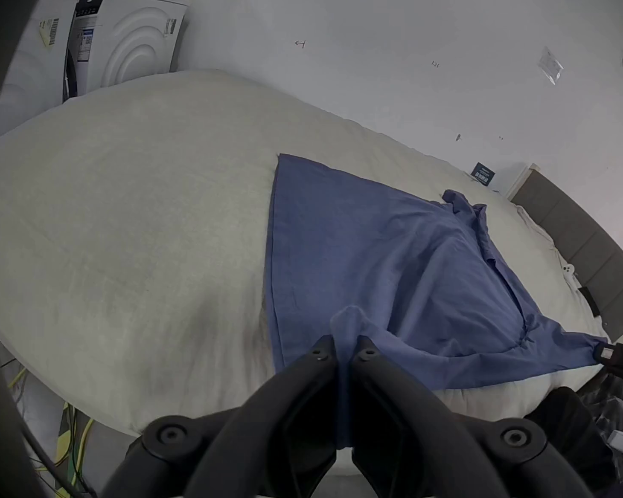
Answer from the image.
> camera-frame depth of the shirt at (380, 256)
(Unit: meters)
0.332
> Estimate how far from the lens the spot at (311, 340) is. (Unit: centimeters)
22.0
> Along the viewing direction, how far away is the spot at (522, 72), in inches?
29.3
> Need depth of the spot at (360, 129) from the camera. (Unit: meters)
0.927
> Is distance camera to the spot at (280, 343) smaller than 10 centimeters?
nope
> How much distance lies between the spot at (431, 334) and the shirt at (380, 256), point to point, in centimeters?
12.8
